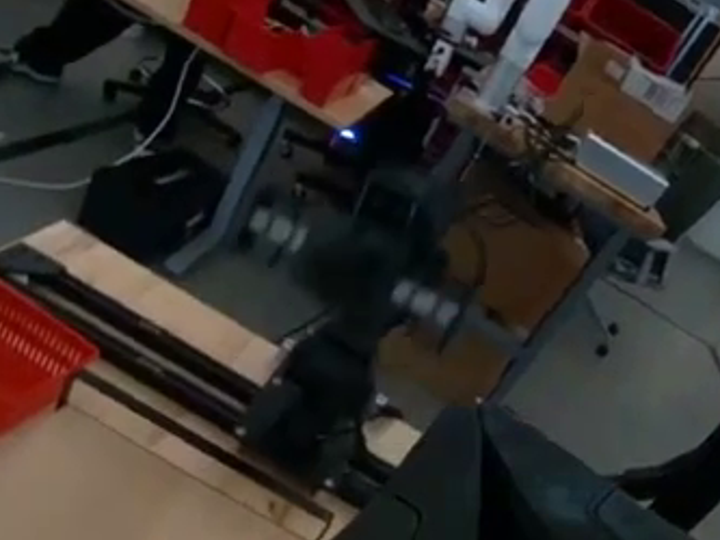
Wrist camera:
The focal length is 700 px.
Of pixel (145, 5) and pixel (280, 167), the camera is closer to pixel (145, 5).
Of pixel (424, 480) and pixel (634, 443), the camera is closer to pixel (424, 480).
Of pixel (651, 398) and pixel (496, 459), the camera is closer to pixel (496, 459).
